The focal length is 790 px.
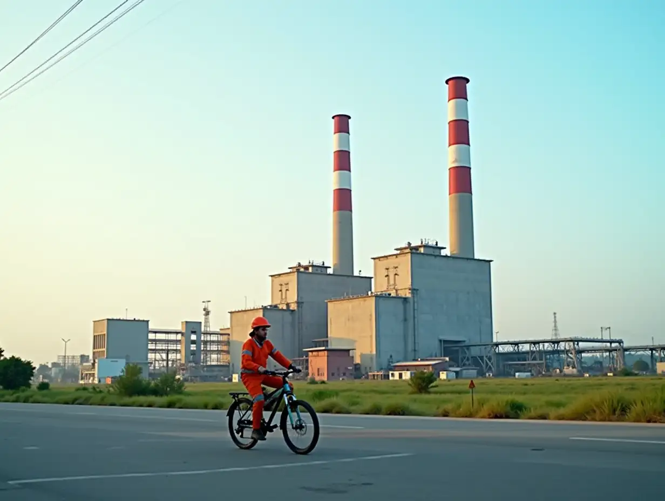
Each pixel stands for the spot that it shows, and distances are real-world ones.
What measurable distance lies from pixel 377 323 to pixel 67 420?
6188 cm

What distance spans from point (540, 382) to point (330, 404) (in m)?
36.8

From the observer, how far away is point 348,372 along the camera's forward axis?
79.8 metres

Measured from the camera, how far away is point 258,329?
9.59m

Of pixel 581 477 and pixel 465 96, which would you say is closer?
pixel 581 477

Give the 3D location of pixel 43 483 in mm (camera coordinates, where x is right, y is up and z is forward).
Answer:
(-2608, -2110, 7156)

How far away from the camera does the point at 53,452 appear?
1014cm

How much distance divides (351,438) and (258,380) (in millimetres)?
2851

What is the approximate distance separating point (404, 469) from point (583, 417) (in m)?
8.79

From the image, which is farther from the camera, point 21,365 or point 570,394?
point 21,365

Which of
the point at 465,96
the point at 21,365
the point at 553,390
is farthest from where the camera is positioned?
the point at 465,96

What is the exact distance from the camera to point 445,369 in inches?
2963

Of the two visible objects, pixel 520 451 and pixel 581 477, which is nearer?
pixel 581 477

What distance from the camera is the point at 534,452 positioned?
8.99 metres

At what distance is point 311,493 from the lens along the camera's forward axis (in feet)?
20.7

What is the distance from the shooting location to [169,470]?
26.1 ft

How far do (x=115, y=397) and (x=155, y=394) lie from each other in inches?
81.0

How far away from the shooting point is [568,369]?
3036 inches

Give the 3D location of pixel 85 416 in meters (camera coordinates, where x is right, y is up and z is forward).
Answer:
(-6.28, -4.22, 20.12)

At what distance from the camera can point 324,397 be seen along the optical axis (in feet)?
93.1

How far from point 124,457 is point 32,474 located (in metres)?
1.59

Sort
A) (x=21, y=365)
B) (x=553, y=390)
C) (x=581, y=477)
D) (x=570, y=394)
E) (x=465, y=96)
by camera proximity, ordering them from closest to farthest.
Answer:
(x=581, y=477) → (x=570, y=394) → (x=553, y=390) → (x=21, y=365) → (x=465, y=96)

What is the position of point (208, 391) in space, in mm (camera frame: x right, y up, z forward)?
(-7800, -8888, 49844)
